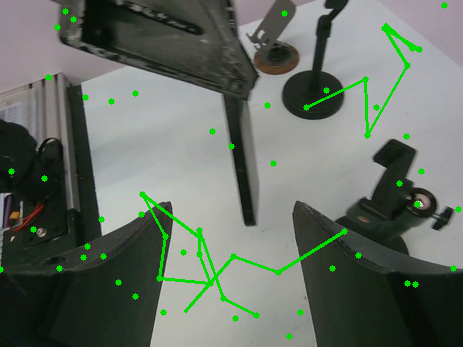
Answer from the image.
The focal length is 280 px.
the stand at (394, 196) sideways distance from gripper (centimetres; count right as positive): 12
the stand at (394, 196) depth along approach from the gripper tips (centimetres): 4
